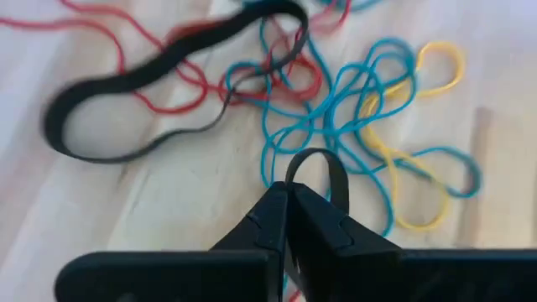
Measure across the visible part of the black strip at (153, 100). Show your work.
Real span ≈ 15.7 cm
Edge pixels: (51, 147), (307, 31)
Span in pixels = √((307 − 51)² + (147 − 31)²) = 281 px
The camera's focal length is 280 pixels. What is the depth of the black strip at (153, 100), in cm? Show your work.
Distance from the camera = focal length × real span ÷ span in pixels = 280 × 15.7 ÷ 281 = 15.6 cm
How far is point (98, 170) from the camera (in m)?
0.15
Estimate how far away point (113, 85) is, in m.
0.15
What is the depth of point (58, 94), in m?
0.15
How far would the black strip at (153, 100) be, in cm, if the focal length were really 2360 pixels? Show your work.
Distance from the camera = focal length × real span ÷ span in pixels = 2360 × 15.7 ÷ 281 = 131.9 cm
